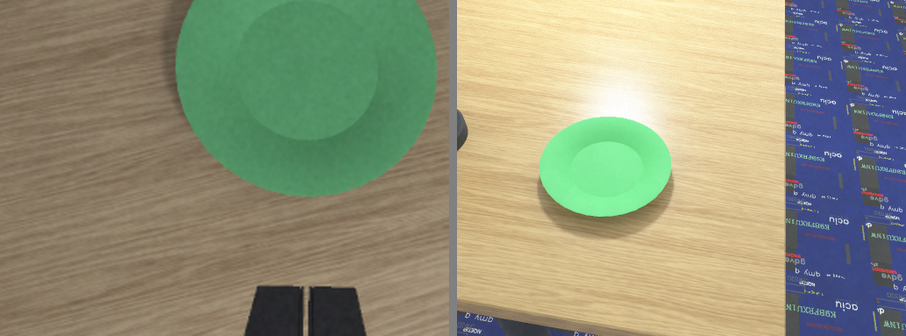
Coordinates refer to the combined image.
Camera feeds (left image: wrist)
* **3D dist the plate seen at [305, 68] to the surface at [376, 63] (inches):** 2
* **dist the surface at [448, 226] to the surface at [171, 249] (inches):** 7
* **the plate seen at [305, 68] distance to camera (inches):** 16
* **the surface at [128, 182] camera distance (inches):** 16
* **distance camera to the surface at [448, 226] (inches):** 16
